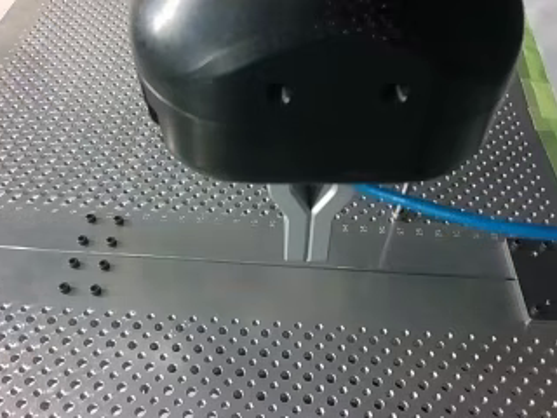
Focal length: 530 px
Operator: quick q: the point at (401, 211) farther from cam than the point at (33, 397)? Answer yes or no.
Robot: Yes
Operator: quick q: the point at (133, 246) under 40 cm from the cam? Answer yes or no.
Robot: No
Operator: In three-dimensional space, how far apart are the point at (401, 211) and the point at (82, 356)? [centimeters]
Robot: Looks like 36.2 cm.
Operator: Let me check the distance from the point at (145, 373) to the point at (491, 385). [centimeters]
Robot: ~30.3 cm
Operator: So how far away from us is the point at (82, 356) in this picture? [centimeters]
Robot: About 46.6 cm from the camera.
